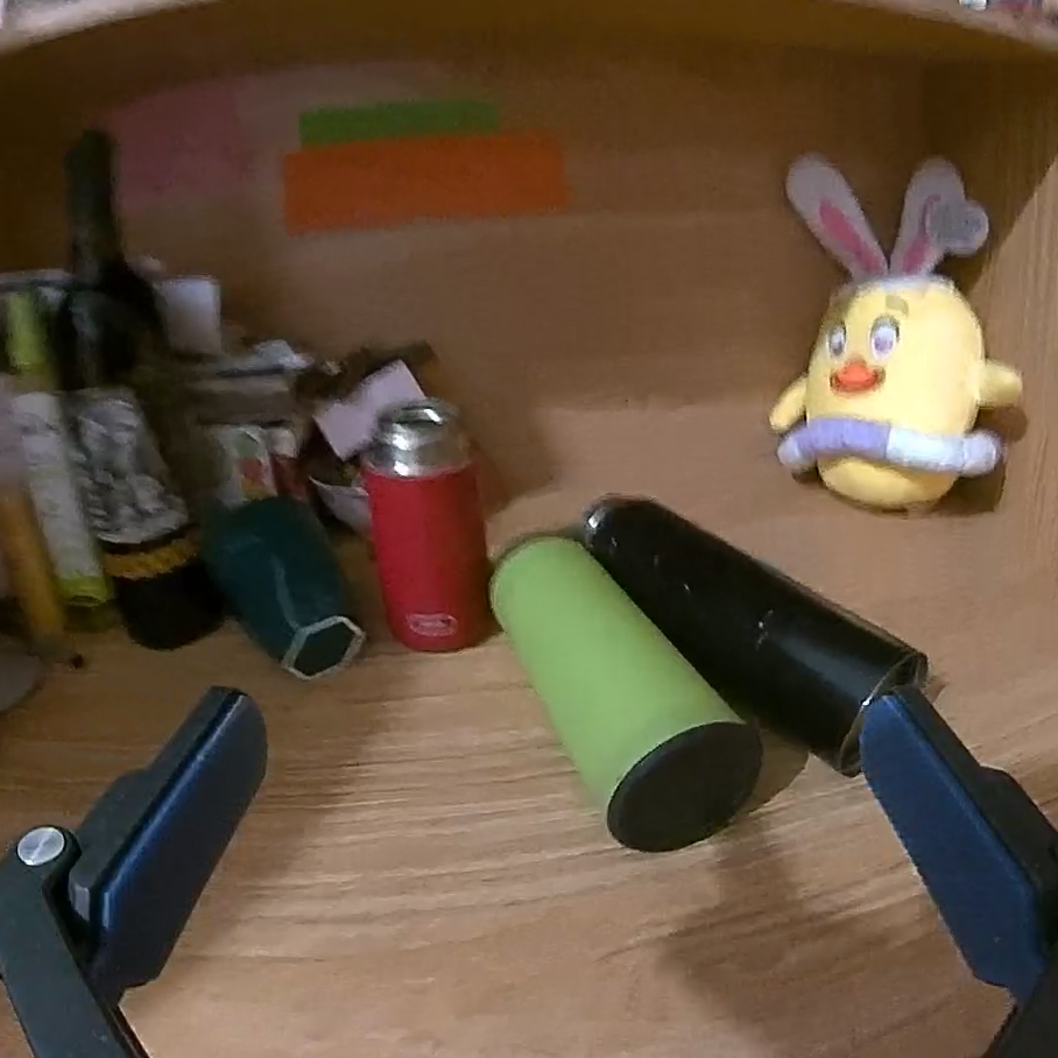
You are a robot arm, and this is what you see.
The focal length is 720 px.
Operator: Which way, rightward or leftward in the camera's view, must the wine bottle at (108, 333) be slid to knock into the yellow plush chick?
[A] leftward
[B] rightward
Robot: B
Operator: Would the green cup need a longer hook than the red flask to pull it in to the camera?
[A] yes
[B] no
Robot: B
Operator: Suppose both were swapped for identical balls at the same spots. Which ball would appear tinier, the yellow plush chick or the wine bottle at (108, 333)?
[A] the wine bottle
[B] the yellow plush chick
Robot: B
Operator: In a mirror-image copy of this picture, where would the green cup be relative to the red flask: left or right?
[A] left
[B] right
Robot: A
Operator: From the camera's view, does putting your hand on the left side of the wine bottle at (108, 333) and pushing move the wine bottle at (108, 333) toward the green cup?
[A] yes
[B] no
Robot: A
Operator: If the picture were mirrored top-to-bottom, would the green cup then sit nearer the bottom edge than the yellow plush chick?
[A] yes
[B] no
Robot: B
